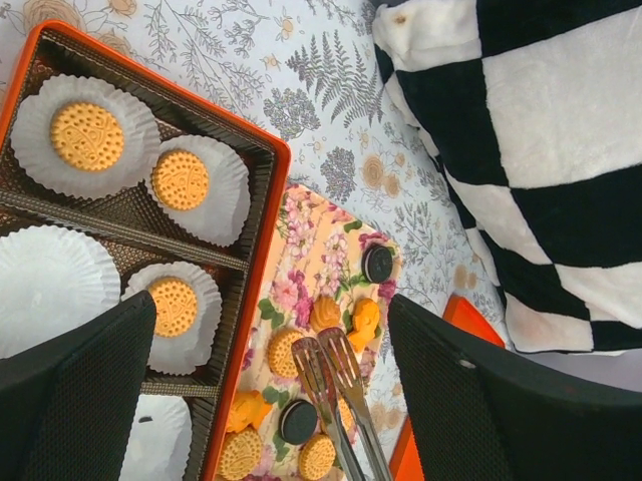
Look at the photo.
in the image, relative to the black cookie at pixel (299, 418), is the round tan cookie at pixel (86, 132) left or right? Left.
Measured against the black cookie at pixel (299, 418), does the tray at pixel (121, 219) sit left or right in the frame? Left.
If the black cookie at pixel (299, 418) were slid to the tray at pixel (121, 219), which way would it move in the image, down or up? Up.
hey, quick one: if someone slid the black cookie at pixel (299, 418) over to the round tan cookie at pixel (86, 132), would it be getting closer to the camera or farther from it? Closer.
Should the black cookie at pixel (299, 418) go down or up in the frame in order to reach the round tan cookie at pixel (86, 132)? Up.
